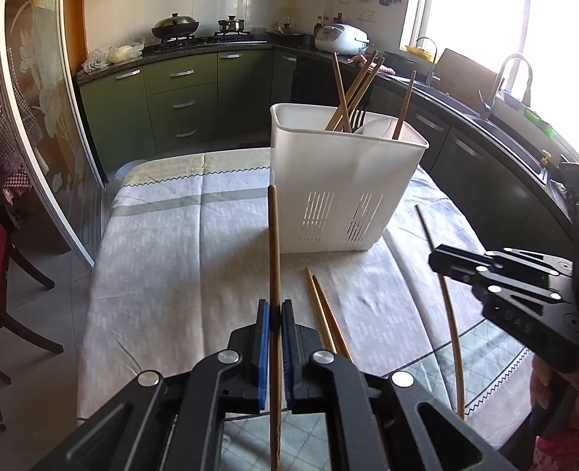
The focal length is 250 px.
the point at [311, 190] depth value (millimetres): 226
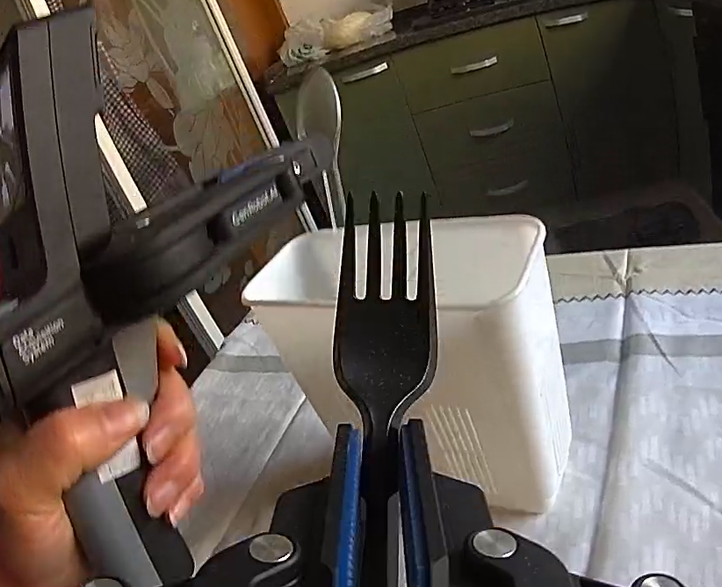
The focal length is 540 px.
the point at [33, 391] depth value (millimetres): 127
